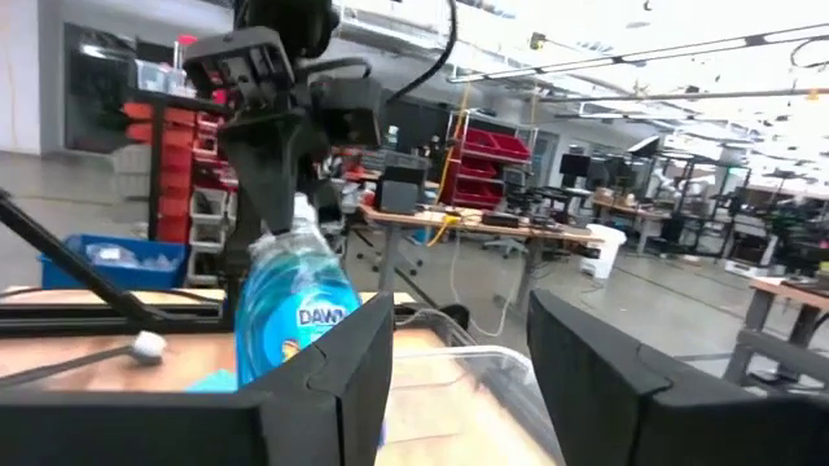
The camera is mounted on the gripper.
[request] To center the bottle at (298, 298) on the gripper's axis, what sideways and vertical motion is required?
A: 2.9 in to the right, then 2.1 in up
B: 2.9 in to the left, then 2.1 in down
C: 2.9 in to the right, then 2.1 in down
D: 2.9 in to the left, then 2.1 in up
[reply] B
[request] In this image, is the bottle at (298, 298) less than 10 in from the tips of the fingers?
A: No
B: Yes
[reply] B
